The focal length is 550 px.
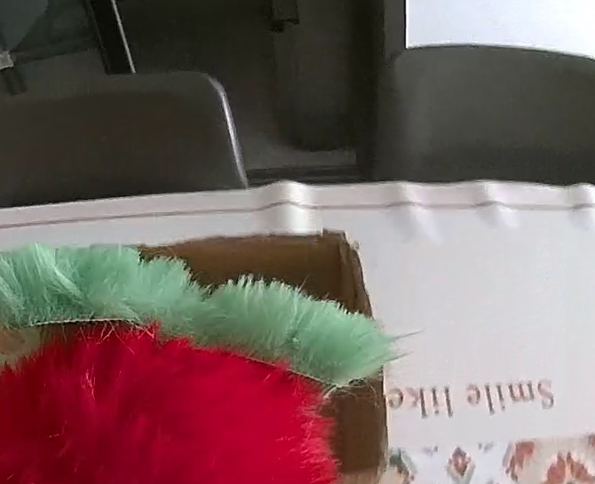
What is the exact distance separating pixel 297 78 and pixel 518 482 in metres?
1.47

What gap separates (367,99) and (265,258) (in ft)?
4.78

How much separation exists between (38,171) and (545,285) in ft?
1.82

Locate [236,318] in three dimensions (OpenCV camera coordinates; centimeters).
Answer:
(-1.1, 1.4, 9.9)

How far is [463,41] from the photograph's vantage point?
1321 mm

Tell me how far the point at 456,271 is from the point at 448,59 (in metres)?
0.25

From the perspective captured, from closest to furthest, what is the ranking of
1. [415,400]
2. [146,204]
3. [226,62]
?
[415,400] → [146,204] → [226,62]

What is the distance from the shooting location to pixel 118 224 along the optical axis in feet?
1.83

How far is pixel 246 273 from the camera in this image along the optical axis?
0.33m

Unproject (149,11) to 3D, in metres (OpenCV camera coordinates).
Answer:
(-0.760, -1.329, 2.851)

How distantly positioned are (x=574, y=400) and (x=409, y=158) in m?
0.32

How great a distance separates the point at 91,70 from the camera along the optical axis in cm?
142.9

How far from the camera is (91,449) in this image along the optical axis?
79mm

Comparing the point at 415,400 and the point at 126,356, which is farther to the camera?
the point at 415,400

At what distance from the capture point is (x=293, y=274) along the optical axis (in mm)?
333

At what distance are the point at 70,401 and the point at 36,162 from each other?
0.57 metres

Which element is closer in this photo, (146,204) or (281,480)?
(281,480)

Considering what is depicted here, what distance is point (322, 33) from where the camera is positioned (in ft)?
5.07

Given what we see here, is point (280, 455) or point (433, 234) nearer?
point (280, 455)

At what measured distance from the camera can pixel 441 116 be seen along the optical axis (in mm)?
605

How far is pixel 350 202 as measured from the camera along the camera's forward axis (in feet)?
1.87

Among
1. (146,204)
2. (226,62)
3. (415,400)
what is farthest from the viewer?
(226,62)

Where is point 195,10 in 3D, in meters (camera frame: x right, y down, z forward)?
(-0.489, -1.292, 2.814)
